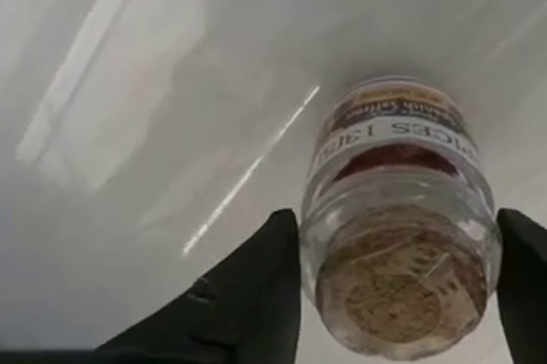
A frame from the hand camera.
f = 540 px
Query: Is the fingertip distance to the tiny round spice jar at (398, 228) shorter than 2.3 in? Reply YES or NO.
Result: YES
